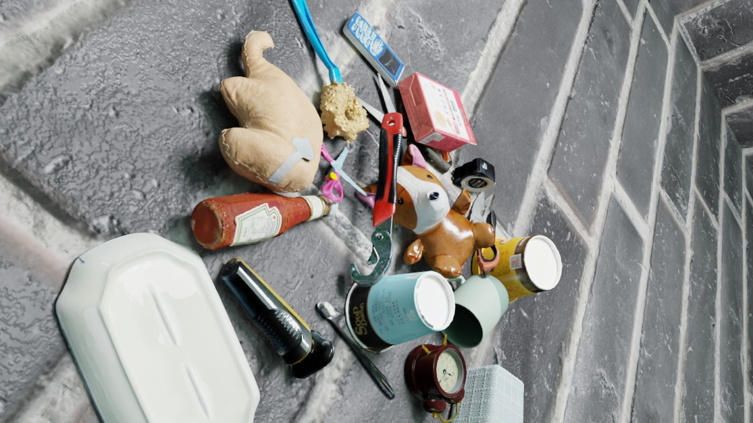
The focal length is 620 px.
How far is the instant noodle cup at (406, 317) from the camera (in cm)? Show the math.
Endpoints: (345, 322), (454, 294)
Physical span ≈ 15.2 cm
Span in the image = √((454 - 345)² + (322 - 294)²) = 113 px
Depth = focal length · physical span / span in the image = 620 · 15.2 / 113 = 83.4 cm
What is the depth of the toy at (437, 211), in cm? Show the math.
Endpoints: (397, 168), (492, 248)
Physical span ≈ 18.6 cm
Span in the image = √((492 - 397)² + (248 - 168)²) = 124 px
Depth = focal length · physical span / span in the image = 620 · 18.6 / 124 = 93.0 cm
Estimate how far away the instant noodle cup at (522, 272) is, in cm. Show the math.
Endpoints: (490, 272), (562, 272)
Physical span ≈ 12.3 cm
Span in the image = 562 - 490 = 72 px
Depth = focal length · physical span / span in the image = 620 · 12.3 / 72 = 105.9 cm
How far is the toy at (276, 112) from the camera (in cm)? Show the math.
Endpoints: (241, 51), (316, 172)
Physical span ≈ 17.9 cm
Span in the image = √((316 - 241)² + (172 - 51)²) = 142 px
Depth = focal length · physical span / span in the image = 620 · 17.9 / 142 = 78.2 cm
